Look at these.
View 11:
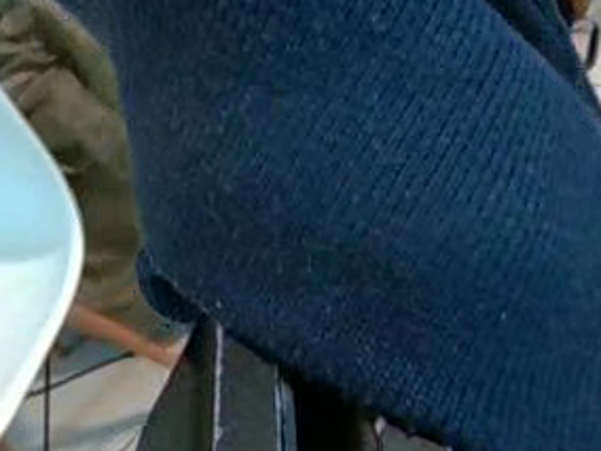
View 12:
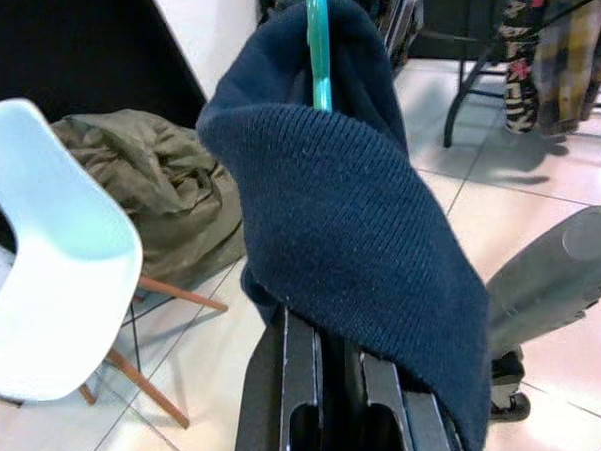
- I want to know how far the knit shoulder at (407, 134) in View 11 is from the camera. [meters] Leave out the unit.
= 0.074
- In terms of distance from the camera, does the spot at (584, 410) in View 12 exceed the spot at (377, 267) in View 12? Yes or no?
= yes
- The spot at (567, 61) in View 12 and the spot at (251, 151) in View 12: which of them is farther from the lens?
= spot at (567, 61) in View 12
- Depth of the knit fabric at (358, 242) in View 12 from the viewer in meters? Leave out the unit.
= 0.074
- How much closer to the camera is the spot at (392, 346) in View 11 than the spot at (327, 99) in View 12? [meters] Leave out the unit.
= 0.034
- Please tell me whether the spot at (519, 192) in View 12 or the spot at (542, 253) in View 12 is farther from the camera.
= spot at (519, 192) in View 12
